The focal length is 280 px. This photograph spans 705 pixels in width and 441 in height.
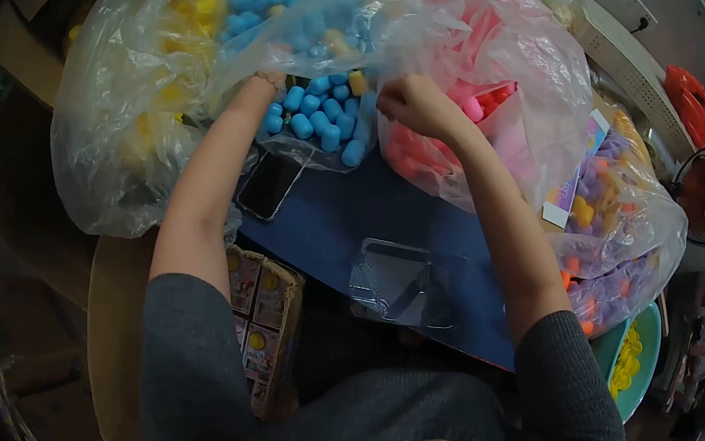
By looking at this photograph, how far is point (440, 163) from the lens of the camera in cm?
40.0

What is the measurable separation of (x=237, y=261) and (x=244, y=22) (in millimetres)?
611

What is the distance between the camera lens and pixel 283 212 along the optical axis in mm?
444

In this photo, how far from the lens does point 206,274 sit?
237 millimetres

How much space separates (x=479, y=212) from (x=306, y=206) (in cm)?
26.7

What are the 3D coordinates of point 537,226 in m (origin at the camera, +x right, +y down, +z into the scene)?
(0.217, 0.008, 0.273)

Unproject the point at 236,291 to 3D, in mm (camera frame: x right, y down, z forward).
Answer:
(-337, 204, 731)

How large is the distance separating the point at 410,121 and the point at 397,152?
11.8 cm

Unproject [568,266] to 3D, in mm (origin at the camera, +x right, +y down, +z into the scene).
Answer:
(470, 104, 462)

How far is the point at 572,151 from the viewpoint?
0.800 ft

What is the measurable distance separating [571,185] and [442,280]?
1.055 ft

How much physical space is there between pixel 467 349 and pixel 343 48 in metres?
0.588

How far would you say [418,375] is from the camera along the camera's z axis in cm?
30.0

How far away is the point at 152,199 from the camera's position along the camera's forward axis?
0.410 meters

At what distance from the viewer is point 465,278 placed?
1.456ft

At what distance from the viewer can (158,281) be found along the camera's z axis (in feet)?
0.658

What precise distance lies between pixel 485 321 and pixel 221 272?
1.434 ft

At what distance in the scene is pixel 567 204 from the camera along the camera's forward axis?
16.17 inches
